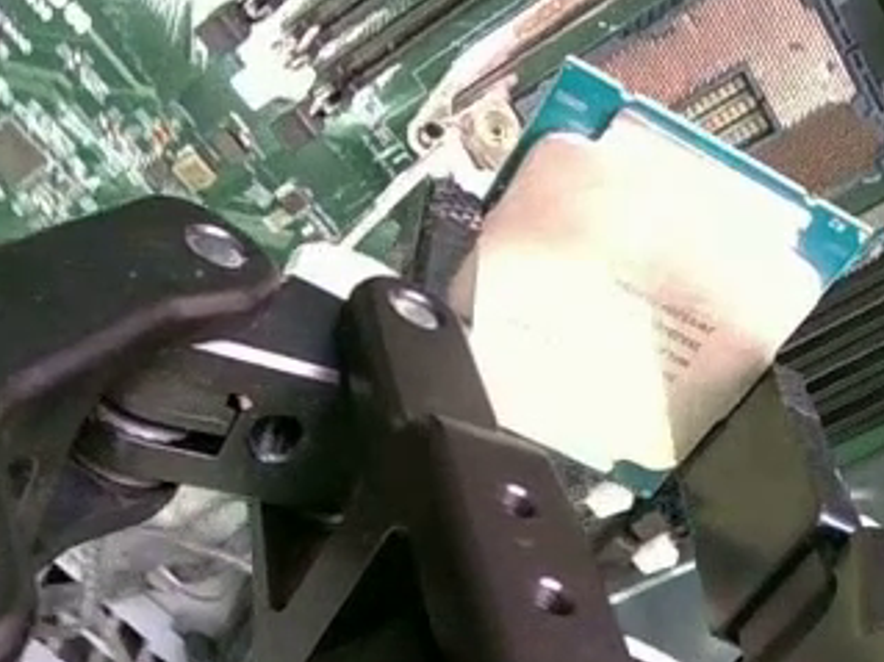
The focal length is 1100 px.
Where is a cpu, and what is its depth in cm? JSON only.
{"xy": [647, 286], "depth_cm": 14.2}
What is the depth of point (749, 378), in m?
0.150
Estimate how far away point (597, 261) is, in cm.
14.0
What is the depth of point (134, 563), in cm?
30.3
